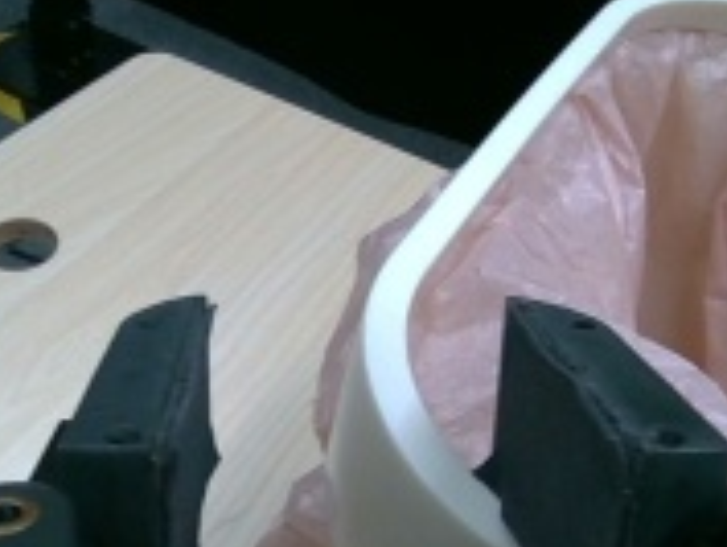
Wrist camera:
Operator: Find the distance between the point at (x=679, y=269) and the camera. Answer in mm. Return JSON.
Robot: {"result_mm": 245}
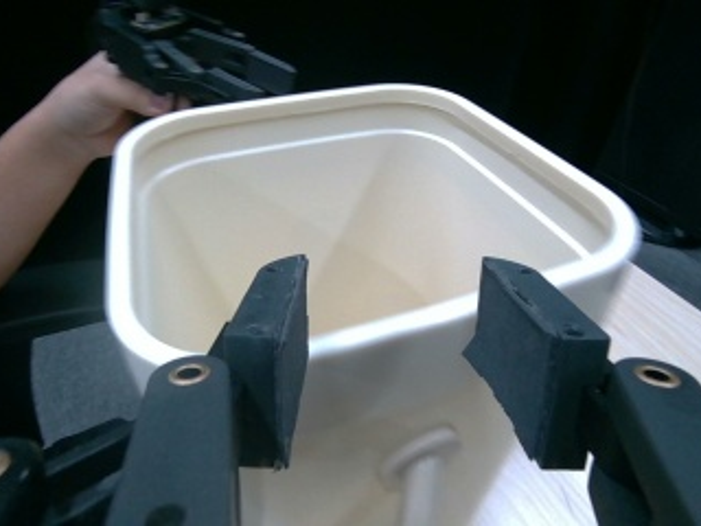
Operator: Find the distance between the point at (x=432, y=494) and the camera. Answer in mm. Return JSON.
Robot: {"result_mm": 173}
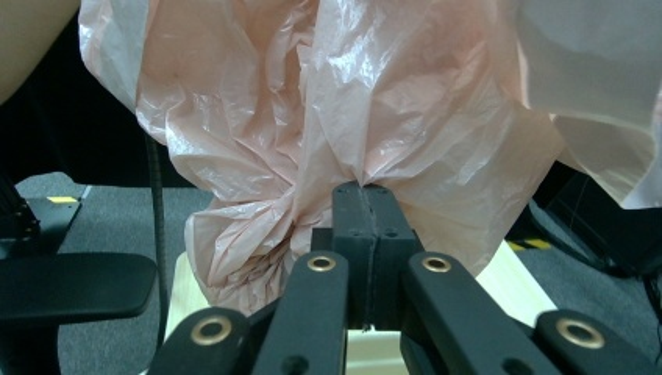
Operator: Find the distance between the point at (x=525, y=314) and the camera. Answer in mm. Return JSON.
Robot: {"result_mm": 537}
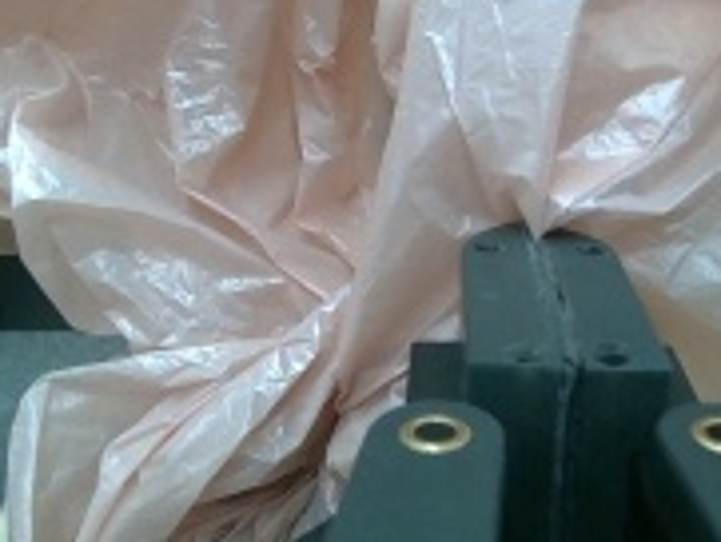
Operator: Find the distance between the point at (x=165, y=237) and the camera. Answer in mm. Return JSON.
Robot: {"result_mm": 142}
